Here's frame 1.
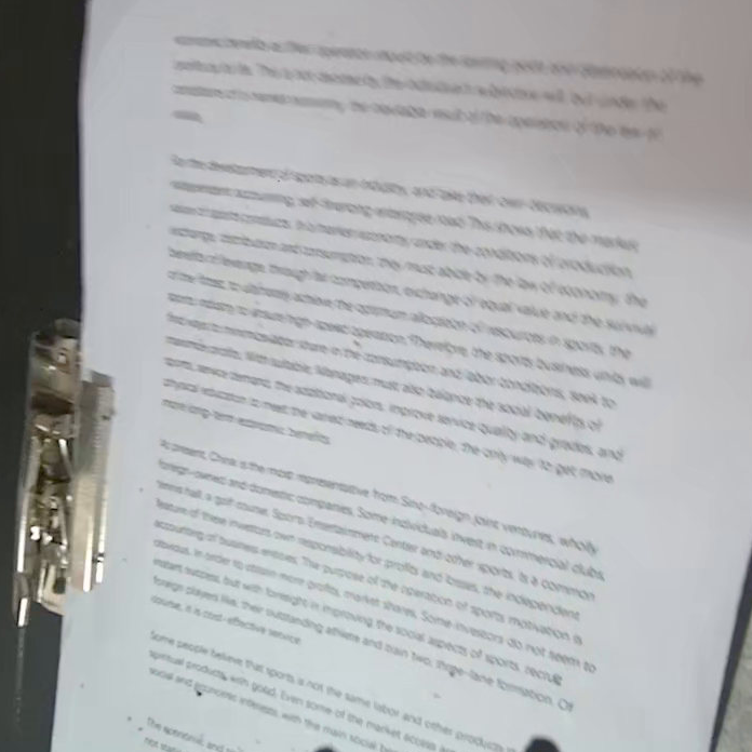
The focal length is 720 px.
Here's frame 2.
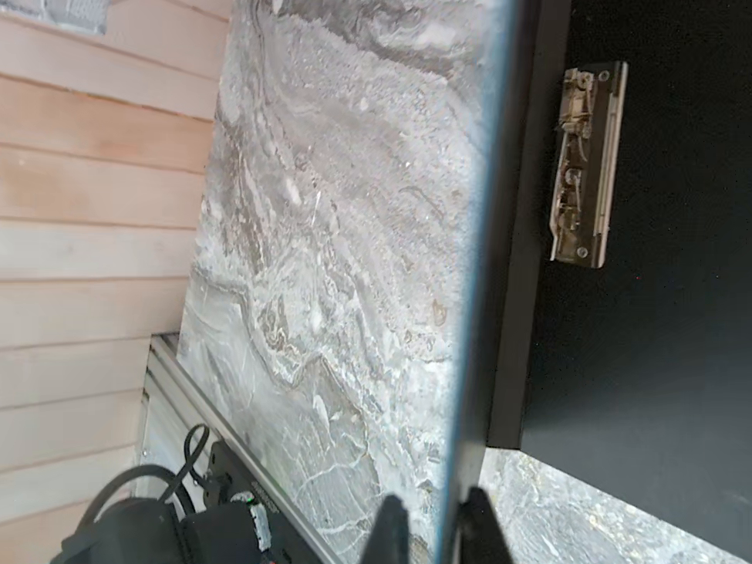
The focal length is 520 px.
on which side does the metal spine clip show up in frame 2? right
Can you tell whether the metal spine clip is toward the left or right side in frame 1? left
